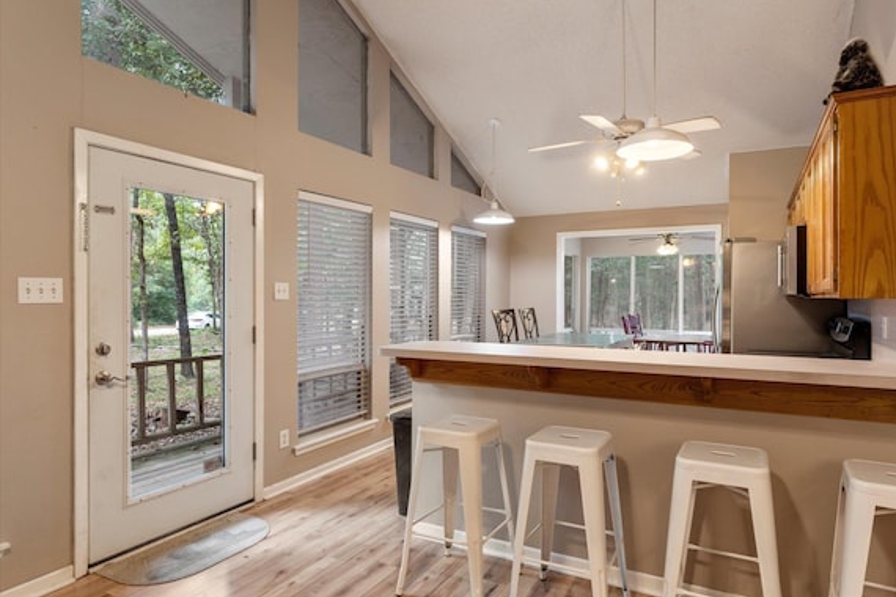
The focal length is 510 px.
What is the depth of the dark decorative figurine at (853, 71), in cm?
214.8
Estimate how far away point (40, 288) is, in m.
2.303
